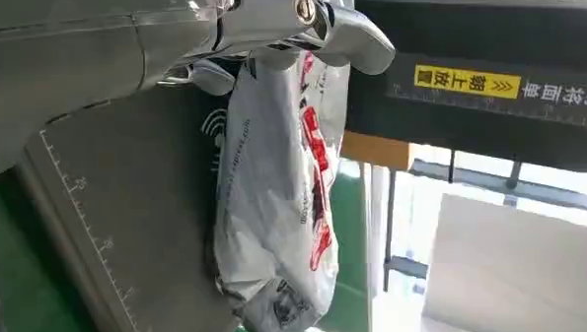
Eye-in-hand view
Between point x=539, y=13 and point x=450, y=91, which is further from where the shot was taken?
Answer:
point x=450, y=91
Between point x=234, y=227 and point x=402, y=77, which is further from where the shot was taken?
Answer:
point x=402, y=77
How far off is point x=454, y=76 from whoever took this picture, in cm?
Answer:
37.9 centimeters
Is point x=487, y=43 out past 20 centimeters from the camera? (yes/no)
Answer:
yes
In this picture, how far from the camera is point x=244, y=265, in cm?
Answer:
34.0 centimeters
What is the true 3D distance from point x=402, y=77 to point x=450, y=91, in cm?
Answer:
4.6 centimeters
